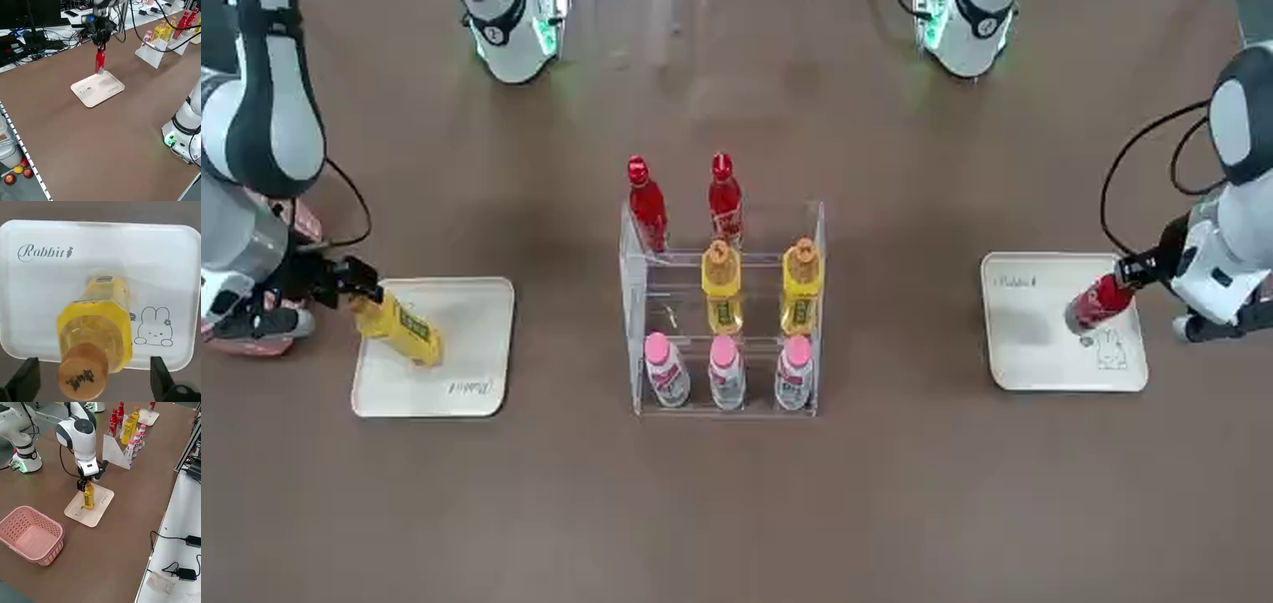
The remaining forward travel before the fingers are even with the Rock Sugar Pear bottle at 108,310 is 1.5cm.
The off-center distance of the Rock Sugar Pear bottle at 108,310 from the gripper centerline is 0.9cm right.
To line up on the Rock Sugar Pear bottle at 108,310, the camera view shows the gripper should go up.
